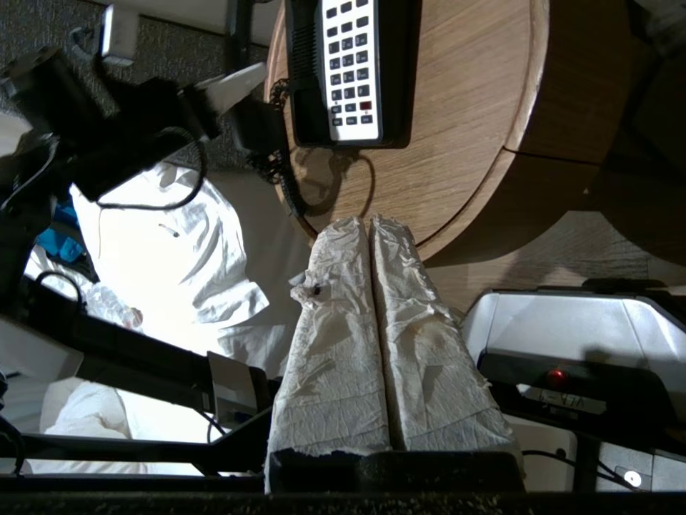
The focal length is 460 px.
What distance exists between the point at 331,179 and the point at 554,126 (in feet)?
0.815

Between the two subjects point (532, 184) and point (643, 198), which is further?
point (643, 198)

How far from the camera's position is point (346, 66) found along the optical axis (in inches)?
17.46

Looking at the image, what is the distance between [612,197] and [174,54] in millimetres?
836

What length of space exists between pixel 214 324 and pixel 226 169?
0.993 ft

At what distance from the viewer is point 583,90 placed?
1.244ft

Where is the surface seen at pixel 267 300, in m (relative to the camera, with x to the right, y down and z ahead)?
(-0.146, 0.084, 0.875)

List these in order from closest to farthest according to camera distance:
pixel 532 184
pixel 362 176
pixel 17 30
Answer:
pixel 532 184 < pixel 362 176 < pixel 17 30

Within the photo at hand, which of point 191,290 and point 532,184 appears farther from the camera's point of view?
point 191,290

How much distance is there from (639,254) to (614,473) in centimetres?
49.8

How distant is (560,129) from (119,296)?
3.321ft

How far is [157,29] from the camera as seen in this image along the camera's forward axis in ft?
2.645

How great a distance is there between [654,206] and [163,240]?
88.4 centimetres

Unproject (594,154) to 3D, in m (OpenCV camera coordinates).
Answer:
(0.234, -0.095, 0.435)

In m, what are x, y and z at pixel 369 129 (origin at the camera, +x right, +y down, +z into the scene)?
(0.024, -0.122, 0.442)

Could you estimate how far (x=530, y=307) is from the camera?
2.339 ft

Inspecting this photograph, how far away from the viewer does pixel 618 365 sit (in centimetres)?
63.8

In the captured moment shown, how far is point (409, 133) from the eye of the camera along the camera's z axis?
0.445 meters

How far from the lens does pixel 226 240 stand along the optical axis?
34.79 inches

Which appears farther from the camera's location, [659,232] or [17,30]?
[659,232]

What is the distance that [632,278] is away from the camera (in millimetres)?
846

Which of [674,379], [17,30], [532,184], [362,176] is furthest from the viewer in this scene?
[17,30]

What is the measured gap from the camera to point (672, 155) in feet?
2.515
